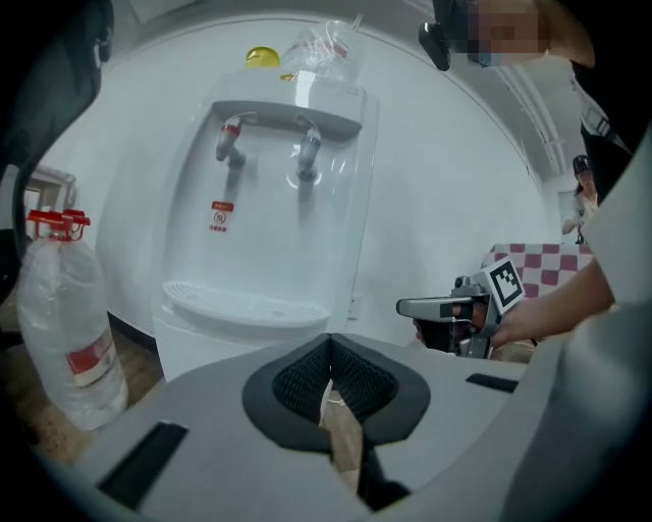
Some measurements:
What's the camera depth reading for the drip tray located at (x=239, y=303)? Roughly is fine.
18 centimetres
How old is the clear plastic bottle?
Can't tell from the photo.
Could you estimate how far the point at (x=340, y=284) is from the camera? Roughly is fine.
20 centimetres
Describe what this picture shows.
A wide-angle view past a gripper's dark jaws shows a white water dispenser, a clear plastic bottle with a red top on the left, and a person's hand holding a device with a black-and-white marker on the right.
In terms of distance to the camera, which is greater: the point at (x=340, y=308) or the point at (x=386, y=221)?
The point at (x=386, y=221)
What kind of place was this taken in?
It looks like an indoor room with white walls.
